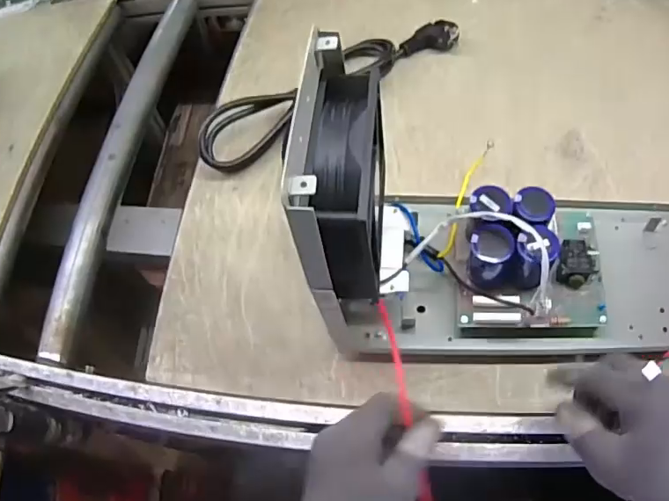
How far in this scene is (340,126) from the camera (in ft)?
1.051

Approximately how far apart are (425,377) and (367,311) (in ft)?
0.249

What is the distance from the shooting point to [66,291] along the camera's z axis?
1.858ft

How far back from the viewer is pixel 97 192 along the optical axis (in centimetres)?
61.8

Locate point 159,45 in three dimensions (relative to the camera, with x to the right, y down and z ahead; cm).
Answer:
(-26.5, -29.5, 72.6)

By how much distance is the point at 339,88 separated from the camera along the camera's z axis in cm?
33.2

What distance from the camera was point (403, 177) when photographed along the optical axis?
1.782ft

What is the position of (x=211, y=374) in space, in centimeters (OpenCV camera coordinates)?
(-11.4, 11.3, 48.0)

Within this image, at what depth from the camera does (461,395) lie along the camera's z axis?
0.437 meters

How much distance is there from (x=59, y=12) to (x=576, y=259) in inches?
35.75

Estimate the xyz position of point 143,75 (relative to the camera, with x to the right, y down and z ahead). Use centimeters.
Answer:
(-27.4, -24.0, 69.9)

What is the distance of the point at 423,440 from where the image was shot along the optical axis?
1.175 feet

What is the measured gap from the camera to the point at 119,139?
2.133ft

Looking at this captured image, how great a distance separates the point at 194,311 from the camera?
51.2 cm
